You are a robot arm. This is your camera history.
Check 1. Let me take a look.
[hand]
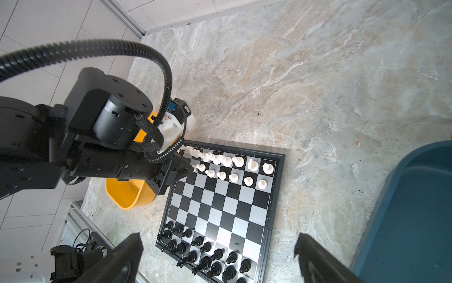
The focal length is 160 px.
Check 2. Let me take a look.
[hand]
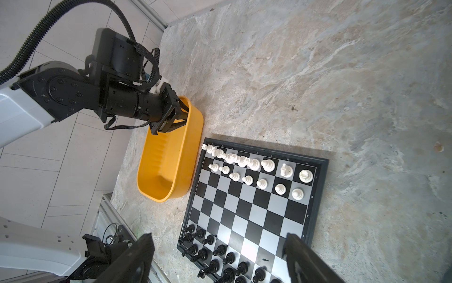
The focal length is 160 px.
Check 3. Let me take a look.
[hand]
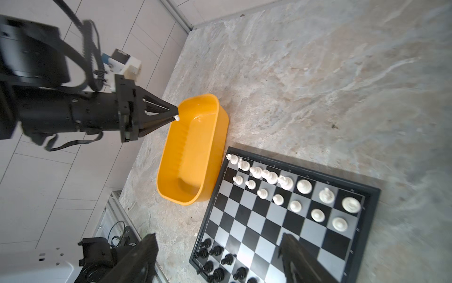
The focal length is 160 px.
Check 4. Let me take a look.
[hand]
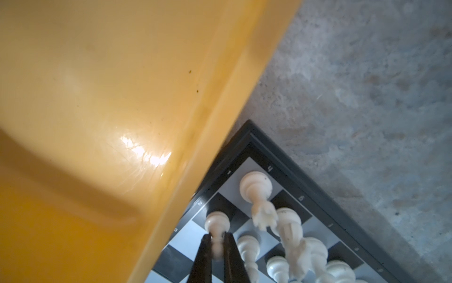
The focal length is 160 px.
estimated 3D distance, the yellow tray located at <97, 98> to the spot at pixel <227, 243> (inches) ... 4
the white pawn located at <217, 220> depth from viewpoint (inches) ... 4
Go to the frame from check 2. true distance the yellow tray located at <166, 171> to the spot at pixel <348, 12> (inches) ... 20
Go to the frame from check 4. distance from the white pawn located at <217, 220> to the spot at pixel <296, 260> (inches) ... 2
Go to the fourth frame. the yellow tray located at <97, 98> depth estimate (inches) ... 4
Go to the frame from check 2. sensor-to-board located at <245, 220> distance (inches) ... 11
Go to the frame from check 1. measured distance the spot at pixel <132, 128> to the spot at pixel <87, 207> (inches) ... 24
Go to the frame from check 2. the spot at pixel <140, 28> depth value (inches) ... 26
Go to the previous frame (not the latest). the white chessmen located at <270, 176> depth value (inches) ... 11
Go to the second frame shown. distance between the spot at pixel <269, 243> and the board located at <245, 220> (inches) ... 2
